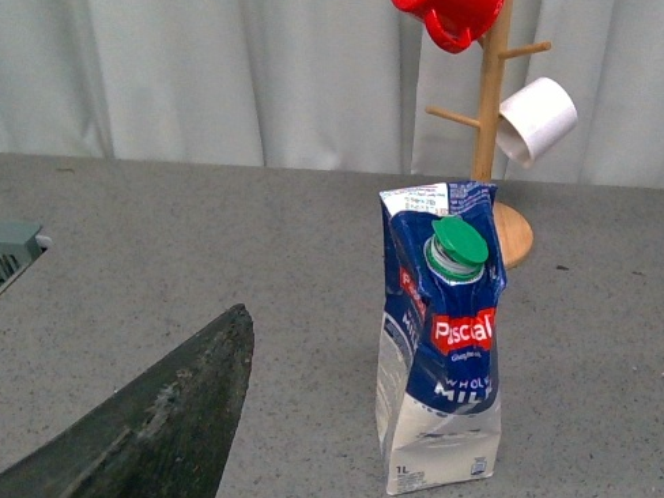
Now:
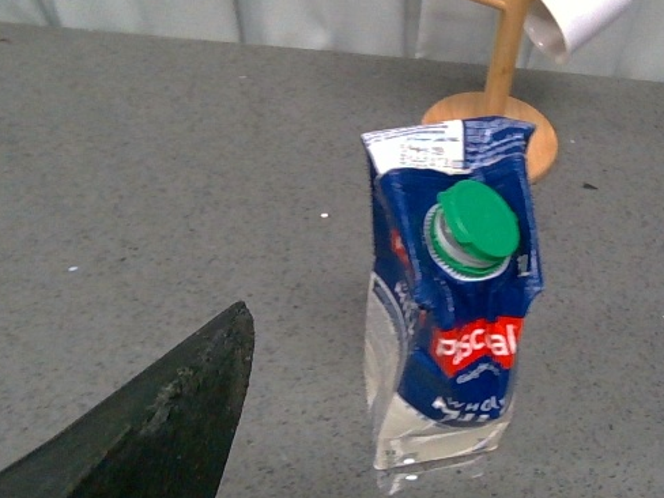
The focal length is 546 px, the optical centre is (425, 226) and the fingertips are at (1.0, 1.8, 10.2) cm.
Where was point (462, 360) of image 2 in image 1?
[454, 343]
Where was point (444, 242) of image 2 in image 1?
[437, 257]
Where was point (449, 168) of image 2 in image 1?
[439, 213]
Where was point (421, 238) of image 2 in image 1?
[422, 256]
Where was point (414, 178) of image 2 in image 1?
[415, 218]
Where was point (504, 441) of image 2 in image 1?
[498, 469]
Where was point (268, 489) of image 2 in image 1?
out of view
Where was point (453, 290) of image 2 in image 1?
[445, 291]
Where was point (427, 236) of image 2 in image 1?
[426, 256]
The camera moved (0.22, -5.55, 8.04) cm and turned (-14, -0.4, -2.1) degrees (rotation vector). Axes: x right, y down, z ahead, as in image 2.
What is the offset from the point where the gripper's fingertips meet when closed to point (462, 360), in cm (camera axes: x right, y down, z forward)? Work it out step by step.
In image 1: (454, 343)
Lens distortion: small
With the camera's turn undone = (454, 343) rotated by (14, 0.4, 2.1) degrees = (455, 209)
Shift in y = 209 - 360 = -151 px
Pixels from centre = 209 - 226 = -17 px
Depth = (focal length × move down - pixels from centre × move ahead) / shift = (546 × (-5.55) - (-17) × 8.04) / (-151) = (-3030.3 - (-136.68)) / (-151) = -2893.62 / (-151) = 19.2 cm
Right of the camera = (x - centre x) × depth / focal length = (462 - 425) × 19.2 / 546 = 1.3 cm
Down from the camera = (y - centre y) × depth / focal length = (360 - 226) × 19.2 / 546 = 4.7 cm
Offset = (right, down, depth) - fingertips = (1.3, 4.7, 19.2) - (1.0, 1.8, 10.2) = (0.3, 2.9, 9.0) cm
If I closed now, would that point be between the fingertips? no
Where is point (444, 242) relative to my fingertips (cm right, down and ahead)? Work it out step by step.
In image 1: (437, 257)
Lens distortion: small
With the camera's turn undone = (437, 257) rotated by (14, 0.4, 2.1) degrees = (442, 123)
Shift in y = 123 - 242 = -119 px
Pixels from centre = 123 - 226 = -103 px
Depth = (focal length × move down - pixels from centre × move ahead) / shift = (546 × (-5.55) - (-103) × 8.04) / (-119) = (-3030.3 - (-828.12)) / (-119) = -2202.18 / (-119) = 18.5 cm
Right of the camera = (x - centre x) × depth / focal length = (444 - 425) × 18.5 / 546 = 0.6 cm
Down from the camera = (y - centre y) × depth / focal length = (242 - 226) × 18.5 / 546 = 0.5 cm
Offset = (right, down, depth) - fingertips = (0.6, 0.5, 18.5) - (1.0, 1.8, 10.2) = (-0.4, -1.3, 8.3) cm
If I closed now, would that point be between the fingertips? no
